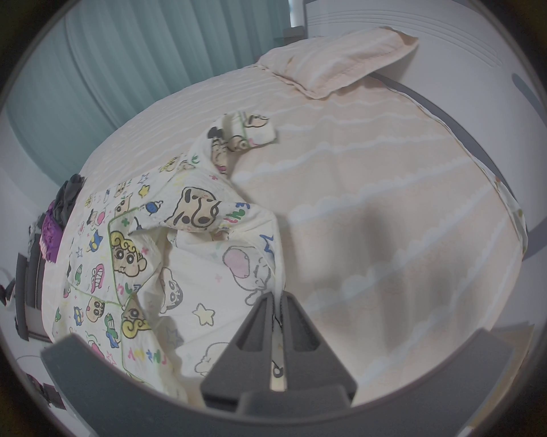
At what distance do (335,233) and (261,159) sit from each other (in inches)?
4.97

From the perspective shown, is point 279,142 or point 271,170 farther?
point 279,142

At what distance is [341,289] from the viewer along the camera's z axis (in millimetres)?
104

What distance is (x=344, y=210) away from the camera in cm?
13.4

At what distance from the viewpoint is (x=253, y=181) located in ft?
0.545

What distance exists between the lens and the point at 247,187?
0.536 feet

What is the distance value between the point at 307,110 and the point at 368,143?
133 millimetres

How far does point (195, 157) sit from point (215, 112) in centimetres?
23.1

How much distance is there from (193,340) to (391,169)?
0.280m

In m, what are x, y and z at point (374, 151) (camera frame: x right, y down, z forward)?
(0.140, -0.093, 0.168)

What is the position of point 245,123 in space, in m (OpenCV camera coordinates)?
(-0.036, -0.124, 0.169)

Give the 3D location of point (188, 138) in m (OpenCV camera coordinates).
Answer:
(-0.169, -0.160, 0.246)

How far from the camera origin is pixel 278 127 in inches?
8.36

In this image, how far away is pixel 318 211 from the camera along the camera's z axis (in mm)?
136

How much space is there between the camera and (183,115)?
1.094 ft

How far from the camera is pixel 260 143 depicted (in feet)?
0.607

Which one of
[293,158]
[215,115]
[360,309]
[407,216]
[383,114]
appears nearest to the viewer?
[360,309]

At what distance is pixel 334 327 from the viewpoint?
3.62 inches

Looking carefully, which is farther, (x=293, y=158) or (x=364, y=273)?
(x=293, y=158)

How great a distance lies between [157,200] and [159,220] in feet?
0.070

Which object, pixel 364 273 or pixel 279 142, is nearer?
pixel 364 273

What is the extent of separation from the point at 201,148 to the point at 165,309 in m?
0.174

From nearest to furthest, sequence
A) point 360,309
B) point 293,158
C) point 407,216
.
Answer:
point 360,309, point 407,216, point 293,158
